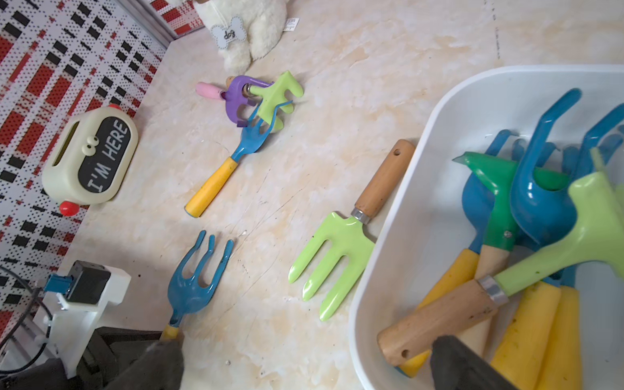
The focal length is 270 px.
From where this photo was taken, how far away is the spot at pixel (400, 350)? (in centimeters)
~18.3 cm.
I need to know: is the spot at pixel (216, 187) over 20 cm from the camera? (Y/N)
Y.
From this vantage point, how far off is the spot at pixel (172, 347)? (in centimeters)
~9.1 cm.
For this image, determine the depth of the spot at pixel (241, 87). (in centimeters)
~44.5 cm.
